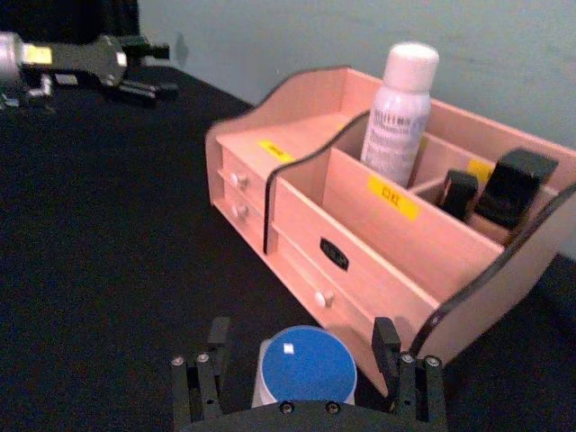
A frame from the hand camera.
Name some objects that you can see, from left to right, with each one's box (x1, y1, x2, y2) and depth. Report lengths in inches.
wooden desk organizer: [206, 68, 576, 394], 9.2 in
blue-lidded white jar: [253, 326, 357, 406], 7.8 in
small black object: [320, 238, 349, 271], 10.1 in
small black object: [438, 169, 478, 220], 9.5 in
small black object: [474, 148, 558, 230], 8.3 in

